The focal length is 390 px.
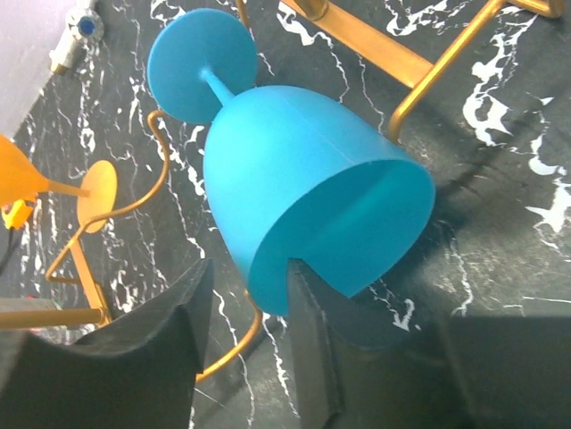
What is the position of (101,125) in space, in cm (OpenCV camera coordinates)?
(-19.9, -9.6, 40.2)

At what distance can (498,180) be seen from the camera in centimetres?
17.6

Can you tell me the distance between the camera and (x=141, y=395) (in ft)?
0.22

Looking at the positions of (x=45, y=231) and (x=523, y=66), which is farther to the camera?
(x=45, y=231)

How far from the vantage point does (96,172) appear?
0.38 m

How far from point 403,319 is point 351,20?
14.0 centimetres

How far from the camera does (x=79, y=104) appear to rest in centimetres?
44.4

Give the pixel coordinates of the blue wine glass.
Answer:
[304,179]

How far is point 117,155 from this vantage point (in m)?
0.37

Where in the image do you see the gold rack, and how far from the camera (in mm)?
(358, 42), 174 mm

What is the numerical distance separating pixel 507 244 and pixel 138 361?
0.523 feet

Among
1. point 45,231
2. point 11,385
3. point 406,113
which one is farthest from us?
point 45,231

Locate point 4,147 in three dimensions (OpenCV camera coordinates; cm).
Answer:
(-22.4, -5.4, 28.9)

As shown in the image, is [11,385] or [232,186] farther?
[232,186]

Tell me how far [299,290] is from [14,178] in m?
0.30

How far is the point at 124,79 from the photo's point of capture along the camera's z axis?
38.9 centimetres

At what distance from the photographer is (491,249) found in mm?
173

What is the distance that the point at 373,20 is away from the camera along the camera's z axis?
0.23 m

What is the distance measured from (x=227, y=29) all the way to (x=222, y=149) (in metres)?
0.12
